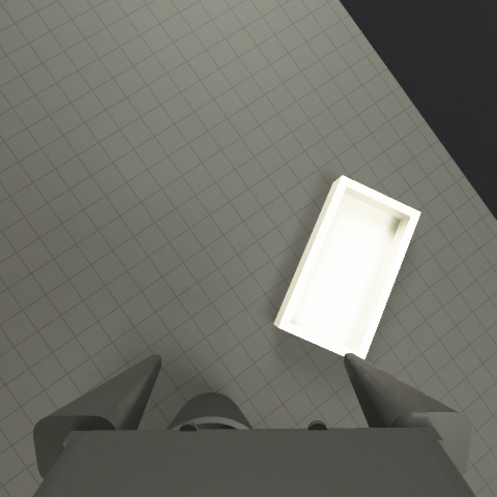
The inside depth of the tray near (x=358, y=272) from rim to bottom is 15 millimeters.
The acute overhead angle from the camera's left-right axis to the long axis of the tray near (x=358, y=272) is 66°.
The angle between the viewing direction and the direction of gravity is 8°.
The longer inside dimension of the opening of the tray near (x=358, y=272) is 105 millimeters.
